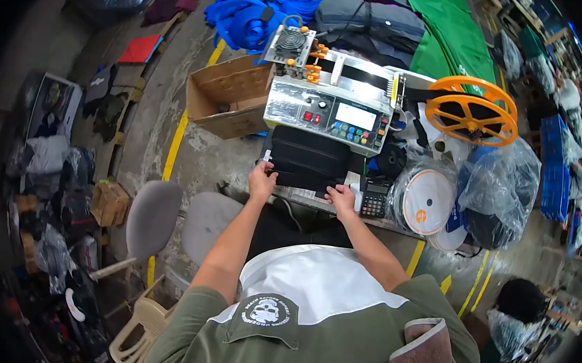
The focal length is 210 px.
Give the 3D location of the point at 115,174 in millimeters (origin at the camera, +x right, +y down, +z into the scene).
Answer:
(-1818, -93, 1596)

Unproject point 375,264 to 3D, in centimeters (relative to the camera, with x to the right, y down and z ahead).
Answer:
(19.9, 19.6, 43.7)

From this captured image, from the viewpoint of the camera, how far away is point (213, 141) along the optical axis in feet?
5.046

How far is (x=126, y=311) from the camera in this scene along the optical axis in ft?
4.195

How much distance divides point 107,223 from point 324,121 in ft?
6.319

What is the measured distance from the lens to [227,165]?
4.902ft

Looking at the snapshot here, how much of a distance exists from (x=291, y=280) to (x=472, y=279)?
2167 millimetres

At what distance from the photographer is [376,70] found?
0.608 meters

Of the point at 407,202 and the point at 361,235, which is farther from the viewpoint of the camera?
the point at 407,202

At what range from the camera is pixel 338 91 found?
604 mm

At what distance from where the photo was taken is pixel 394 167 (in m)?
0.702

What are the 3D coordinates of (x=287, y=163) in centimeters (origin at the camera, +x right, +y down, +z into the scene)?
(-1.2, -6.4, 74.7)

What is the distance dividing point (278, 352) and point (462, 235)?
1.023 meters

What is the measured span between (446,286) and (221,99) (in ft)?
7.541

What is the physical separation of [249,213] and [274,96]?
381 mm

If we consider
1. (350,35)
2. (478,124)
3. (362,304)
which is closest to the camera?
(362,304)

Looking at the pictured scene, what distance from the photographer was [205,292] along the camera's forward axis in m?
0.291

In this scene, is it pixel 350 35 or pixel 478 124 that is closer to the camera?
pixel 478 124

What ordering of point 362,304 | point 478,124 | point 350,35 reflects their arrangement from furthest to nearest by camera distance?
point 350,35 > point 478,124 > point 362,304

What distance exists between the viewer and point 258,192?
594mm

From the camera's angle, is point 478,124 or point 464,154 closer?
point 478,124

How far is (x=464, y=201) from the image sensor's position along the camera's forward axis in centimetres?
58.3

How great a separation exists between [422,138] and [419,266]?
3.959 ft
